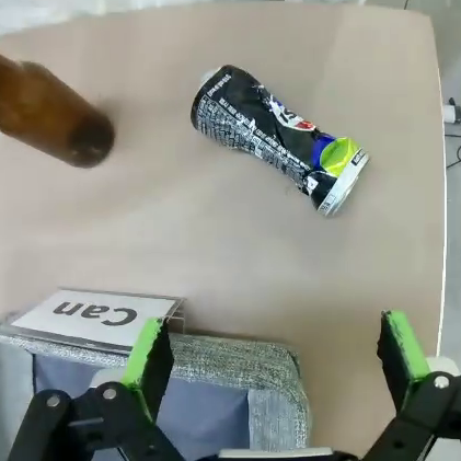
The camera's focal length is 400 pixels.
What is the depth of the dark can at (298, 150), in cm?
27.5
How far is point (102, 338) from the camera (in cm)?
22.9
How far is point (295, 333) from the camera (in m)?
0.293
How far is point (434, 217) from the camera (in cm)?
29.8
